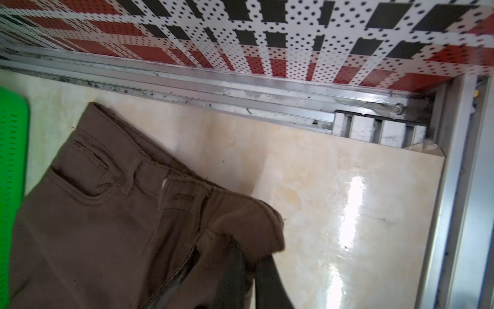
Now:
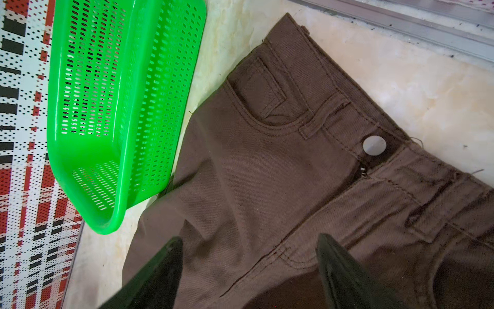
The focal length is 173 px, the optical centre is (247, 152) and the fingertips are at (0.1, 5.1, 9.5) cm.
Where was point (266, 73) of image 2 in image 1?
[85, 151]
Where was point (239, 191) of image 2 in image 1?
[79, 275]
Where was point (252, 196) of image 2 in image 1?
[92, 275]
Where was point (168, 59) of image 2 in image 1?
out of view
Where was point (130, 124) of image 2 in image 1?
out of view
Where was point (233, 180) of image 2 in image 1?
[68, 266]
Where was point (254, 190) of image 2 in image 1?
[92, 267]
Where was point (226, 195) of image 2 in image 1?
[67, 287]
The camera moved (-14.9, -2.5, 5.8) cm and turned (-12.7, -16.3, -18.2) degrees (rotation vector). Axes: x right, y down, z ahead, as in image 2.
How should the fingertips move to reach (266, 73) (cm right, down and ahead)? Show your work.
Same point in image 1: (85, 151)
Lens distortion: small
Without the rotation = (85, 151) rotated by (12.7, 16.3, 18.2) degrees = (166, 79)
Shift in x = 166 - 266 = -100 px
Pixels from centre = 166 - 247 = -81 px
Depth = (focal length × move right - pixels from centre × move ahead) / shift = (173 × (-14.9) - (-81) × 5.8) / (-100) = (-2577.7 - (-469.8)) / (-100) = -2107.9 / (-100) = 21.1 cm
Right of the camera ≈ 2.3 cm
Down from the camera ≈ -9.0 cm
From the fingertips = (right, down, depth) - fingertips = (2.3, -9.0, 21.1) - (0.1, 5.1, 9.5) = (2.2, -14.1, 11.6) cm
Between the fingers? no
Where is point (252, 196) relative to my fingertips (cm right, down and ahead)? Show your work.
Same point in image 1: (92, 275)
Lens distortion: small
Without the rotation = (92, 275) rotated by (12.7, 16.3, 18.2) degrees = (156, 176)
Shift in x = 156 - 252 = -96 px
Pixels from centre = 156 - 247 = -91 px
Depth = (focal length × move right - pixels from centre × move ahead) / shift = (173 × (-14.9) - (-91) × 5.8) / (-96) = (-2577.7 - (-527.8)) / (-96) = -2049.9 / (-96) = 21.4 cm
Right of the camera ≈ 0.6 cm
Down from the camera ≈ 5.1 cm
From the fingertips = (right, down, depth) - fingertips = (0.6, 5.1, 21.4) - (0.1, 5.1, 9.5) = (0.5, 0.0, 11.9) cm
Between the fingers? no
